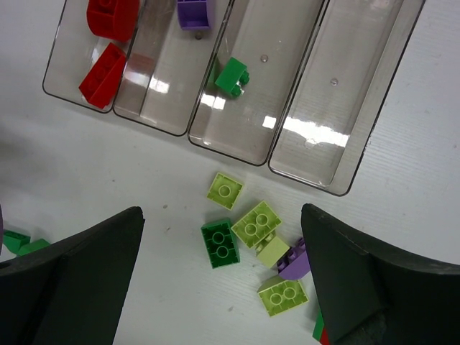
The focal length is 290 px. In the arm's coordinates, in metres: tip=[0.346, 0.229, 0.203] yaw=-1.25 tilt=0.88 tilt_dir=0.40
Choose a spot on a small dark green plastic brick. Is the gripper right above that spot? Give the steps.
Small dark green plastic brick: at (218, 235)
Spot straight below the gripper: (241, 192)
Gap right in the image ~ -0.027 m
Gap up in the image ~ -0.047 m
Image right, in the arm's axes = (cos(yaw), sin(yaw)) = (cos(-1.25), sin(-1.25)) = (0.315, -0.949)
Image up, in the arm's axes = (-sin(yaw), cos(yaw)) = (0.949, 0.315)
Move = gap right * image right + gap up * image up = -0.027 * (0.315, -0.949) + (-0.047) * (0.949, 0.315) = (-0.053, 0.011) m
Goal = tip + move = (0.346, 0.229) + (-0.053, 0.011) = (0.293, 0.240) m
Distance to move = sqrt((-0.053)**2 + 0.011**2) = 0.054 m
Lined up (within 0.02 m)? 0.054 >= 0.02, so no
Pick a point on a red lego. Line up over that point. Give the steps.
Red lego: at (98, 88)
Spot straight below the gripper: (241, 192)
Gap right in the image ~ -0.150 m
Gap up in the image ~ 0.114 m
Image right, in the arm's axes = (cos(yaw), sin(yaw)) = (cos(-1.25), sin(-1.25)) = (0.315, -0.949)
Image up, in the arm's axes = (-sin(yaw), cos(yaw)) = (0.949, 0.315)
Move = gap right * image right + gap up * image up = -0.150 * (0.315, -0.949) + 0.114 * (0.949, 0.315) = (0.061, 0.178) m
Goal = tip + move = (0.346, 0.229) + (0.061, 0.178) = (0.407, 0.407) m
Distance to move = sqrt(0.061**2 + 0.178**2) = 0.188 m
Lined up already (within 0.02 m)? 0.188 >= 0.02, so no
